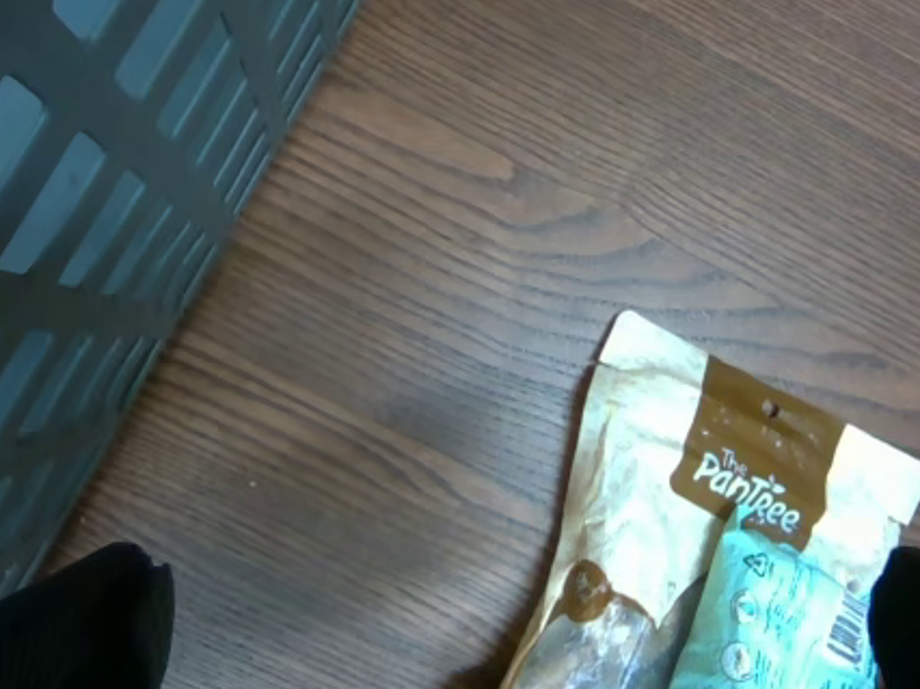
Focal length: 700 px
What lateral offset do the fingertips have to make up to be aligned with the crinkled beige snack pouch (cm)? 8.0 cm right
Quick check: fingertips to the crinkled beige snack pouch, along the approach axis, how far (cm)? 16.3 cm
